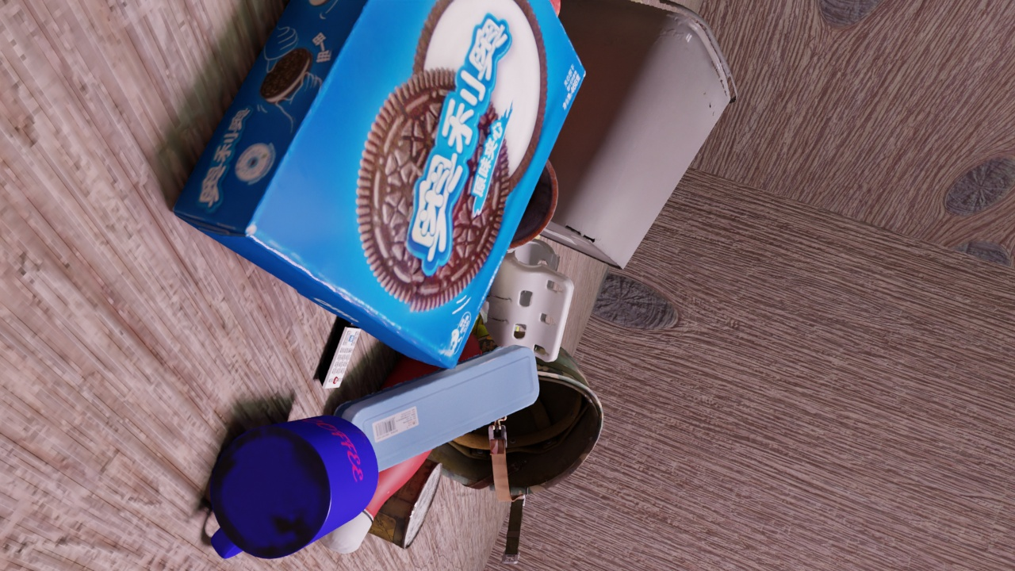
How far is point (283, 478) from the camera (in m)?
0.446
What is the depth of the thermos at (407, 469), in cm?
68.4
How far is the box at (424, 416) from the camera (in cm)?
66.6
